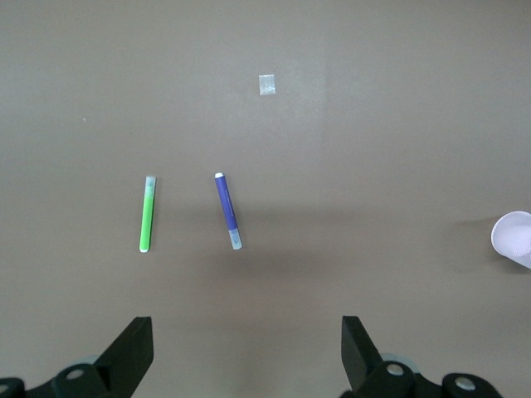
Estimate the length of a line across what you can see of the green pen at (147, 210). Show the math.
Actual size ≈ 13.5 cm
Edges: (144, 252), (151, 175)
Size in pixels = √((151 − 144)² + (252 − 175)²) = 77 px
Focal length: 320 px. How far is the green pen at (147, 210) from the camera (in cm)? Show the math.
Depth = focal length × actual size / size in pixels = 320 × 13.5 / 77 = 56.1 cm
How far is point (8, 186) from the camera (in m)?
0.55
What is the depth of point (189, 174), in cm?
53.8
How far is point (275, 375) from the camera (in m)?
0.60
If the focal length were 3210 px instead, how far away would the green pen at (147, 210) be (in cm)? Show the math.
Depth = focal length × actual size / size in pixels = 3210 × 13.5 / 77 = 562.8 cm
